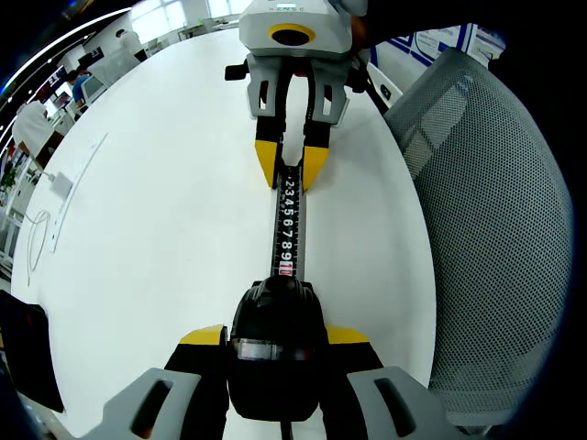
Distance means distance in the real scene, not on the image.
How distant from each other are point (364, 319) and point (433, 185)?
19.2 cm

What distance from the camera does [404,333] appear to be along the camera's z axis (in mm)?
137

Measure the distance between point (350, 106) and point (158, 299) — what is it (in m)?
0.369

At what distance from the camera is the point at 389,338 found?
13.6 cm

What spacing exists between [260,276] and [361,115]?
0.896 ft

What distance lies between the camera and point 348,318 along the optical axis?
0.478ft

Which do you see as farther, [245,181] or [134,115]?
[134,115]

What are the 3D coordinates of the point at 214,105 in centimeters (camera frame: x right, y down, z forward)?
(-11.7, -21.2, 26.5)

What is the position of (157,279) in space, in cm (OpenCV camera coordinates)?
(-12.5, 4.7, 16.0)

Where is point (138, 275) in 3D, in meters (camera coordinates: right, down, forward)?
(-0.152, 0.046, 0.161)

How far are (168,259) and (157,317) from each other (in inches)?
2.33

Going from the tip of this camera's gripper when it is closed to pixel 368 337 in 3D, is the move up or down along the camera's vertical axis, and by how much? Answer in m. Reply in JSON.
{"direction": "down", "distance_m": 0.033}

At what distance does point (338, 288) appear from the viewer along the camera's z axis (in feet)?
0.512

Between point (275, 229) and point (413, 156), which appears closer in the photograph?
point (275, 229)

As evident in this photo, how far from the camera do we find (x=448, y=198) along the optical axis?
17.4 cm

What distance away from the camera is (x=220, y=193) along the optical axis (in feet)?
0.634

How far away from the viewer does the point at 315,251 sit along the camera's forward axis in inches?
6.64

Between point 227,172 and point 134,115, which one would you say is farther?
point 134,115

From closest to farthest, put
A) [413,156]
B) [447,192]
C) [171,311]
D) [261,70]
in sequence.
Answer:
[261,70] < [171,311] < [447,192] < [413,156]

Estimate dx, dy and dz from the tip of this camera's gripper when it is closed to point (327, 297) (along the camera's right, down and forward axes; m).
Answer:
(0.033, -0.004, 0.038)

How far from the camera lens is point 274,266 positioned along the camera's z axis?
162 mm

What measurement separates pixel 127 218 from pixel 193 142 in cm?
13.4

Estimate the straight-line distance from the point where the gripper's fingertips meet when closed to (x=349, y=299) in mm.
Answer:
64

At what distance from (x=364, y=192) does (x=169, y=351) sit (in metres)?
0.252

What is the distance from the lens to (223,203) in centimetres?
18.9

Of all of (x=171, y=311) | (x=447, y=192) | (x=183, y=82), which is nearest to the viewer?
(x=171, y=311)

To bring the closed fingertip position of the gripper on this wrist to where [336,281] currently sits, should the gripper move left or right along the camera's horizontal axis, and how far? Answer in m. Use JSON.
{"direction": "right", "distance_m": 0.041}
